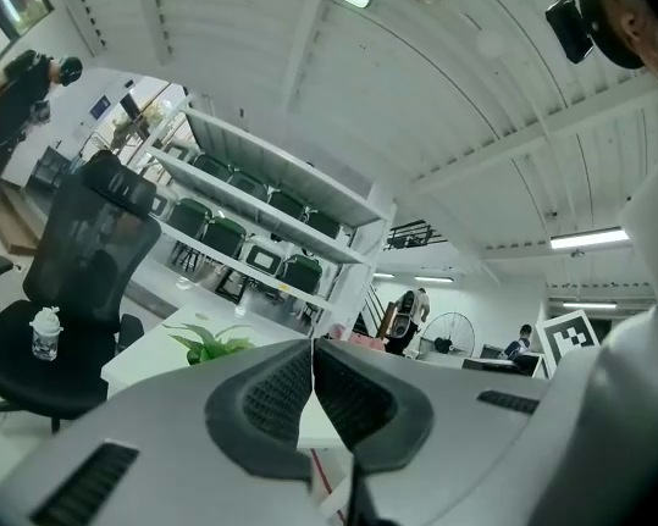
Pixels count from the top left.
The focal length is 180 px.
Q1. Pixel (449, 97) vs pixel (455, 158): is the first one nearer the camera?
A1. yes

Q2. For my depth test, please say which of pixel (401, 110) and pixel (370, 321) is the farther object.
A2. pixel (370, 321)

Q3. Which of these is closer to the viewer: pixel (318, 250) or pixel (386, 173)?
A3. pixel (318, 250)

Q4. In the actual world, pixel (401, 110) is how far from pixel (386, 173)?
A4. about 0.9 metres

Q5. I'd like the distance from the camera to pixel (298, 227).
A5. about 1.3 metres

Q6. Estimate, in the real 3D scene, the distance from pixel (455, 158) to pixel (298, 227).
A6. about 2.0 metres

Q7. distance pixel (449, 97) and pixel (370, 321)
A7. about 5.2 metres

